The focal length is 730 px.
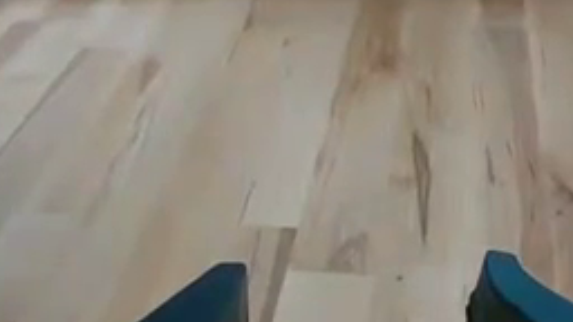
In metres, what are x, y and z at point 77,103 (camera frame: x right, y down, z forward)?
(-0.153, -0.041, 0.534)

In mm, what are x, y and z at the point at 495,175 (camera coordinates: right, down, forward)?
(122, 9, 420)

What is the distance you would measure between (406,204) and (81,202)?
19.5 centimetres

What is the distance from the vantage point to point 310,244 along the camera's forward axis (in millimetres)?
392

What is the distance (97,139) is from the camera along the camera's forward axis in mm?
493

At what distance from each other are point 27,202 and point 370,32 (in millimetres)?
285

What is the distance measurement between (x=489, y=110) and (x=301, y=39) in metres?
0.17

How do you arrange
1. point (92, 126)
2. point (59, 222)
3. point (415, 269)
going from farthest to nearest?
point (92, 126)
point (59, 222)
point (415, 269)

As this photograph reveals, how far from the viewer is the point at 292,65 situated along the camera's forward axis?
54.2cm

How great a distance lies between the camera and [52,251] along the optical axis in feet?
1.34

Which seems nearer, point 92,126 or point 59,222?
point 59,222

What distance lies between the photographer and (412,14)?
0.59 metres

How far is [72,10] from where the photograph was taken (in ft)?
2.17

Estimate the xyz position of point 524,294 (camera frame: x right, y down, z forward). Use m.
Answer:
(0.031, 0.017, 0.093)

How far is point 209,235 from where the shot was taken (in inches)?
15.98

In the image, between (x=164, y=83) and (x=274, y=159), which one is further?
(x=164, y=83)

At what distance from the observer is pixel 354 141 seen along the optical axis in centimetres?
46.0

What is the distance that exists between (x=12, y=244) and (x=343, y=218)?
191mm

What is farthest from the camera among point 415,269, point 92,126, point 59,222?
point 92,126

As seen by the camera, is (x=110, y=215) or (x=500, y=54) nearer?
(x=110, y=215)

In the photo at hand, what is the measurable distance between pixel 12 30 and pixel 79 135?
0.20 m

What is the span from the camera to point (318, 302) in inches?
14.12

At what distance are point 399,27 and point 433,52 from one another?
0.150 ft
